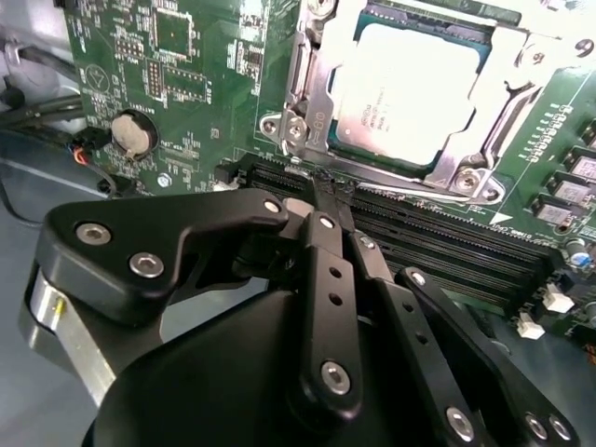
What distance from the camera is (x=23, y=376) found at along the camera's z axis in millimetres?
127

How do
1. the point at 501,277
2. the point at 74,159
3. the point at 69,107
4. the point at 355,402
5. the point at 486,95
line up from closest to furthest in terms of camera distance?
the point at 355,402 < the point at 486,95 < the point at 501,277 < the point at 69,107 < the point at 74,159

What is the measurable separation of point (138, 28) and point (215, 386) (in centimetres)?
14.6

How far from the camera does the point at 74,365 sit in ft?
0.23

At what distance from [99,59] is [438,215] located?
163 millimetres

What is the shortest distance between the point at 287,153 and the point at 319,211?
4.5 centimetres

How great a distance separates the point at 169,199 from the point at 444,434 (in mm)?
75

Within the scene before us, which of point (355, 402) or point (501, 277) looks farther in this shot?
point (501, 277)

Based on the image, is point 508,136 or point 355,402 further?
point 508,136

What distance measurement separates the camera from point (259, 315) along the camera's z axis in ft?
0.26

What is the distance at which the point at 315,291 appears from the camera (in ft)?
0.27

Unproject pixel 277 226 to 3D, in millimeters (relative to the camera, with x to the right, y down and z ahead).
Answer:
(-6, 1, 107)

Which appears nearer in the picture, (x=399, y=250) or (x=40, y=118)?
(x=399, y=250)

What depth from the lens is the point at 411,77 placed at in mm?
123

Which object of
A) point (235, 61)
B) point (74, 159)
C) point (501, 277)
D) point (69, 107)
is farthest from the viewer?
point (74, 159)

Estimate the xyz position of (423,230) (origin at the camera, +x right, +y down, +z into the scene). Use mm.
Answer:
(56, 4, 164)

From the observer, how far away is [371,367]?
0.08 meters

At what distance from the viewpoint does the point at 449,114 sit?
0.13 m

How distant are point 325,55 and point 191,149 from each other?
0.08 metres

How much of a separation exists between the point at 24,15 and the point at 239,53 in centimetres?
11.8

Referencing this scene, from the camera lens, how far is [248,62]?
14.3cm

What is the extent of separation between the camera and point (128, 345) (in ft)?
0.22

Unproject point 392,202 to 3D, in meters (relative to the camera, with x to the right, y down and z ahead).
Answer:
(0.042, -0.008, 0.160)
